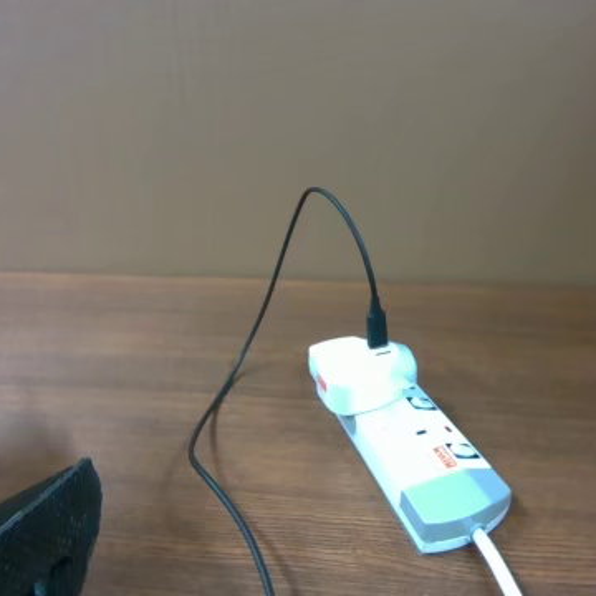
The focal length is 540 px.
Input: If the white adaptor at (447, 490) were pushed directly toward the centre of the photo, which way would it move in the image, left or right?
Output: left
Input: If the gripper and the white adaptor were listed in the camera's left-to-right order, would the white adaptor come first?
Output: no
